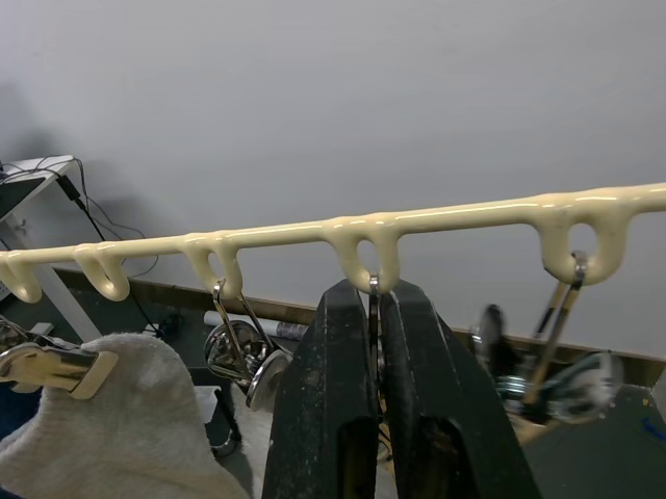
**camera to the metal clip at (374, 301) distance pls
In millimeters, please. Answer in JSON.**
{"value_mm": 89}

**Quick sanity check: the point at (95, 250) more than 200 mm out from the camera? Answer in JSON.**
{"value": false}

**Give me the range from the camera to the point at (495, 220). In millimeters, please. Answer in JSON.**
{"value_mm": 78}

